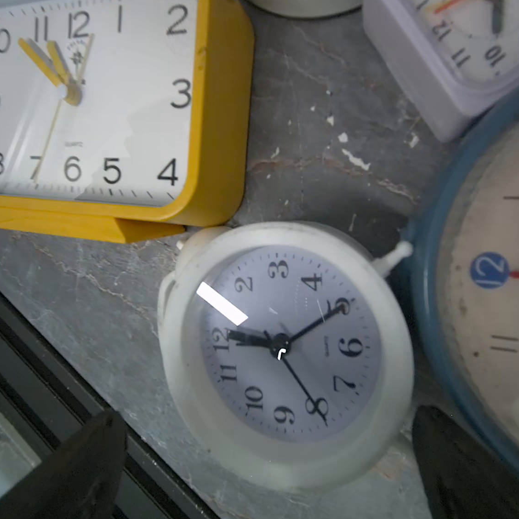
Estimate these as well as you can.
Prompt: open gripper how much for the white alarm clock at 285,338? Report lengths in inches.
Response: 3.4 inches

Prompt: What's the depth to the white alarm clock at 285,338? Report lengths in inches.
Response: 4.4 inches

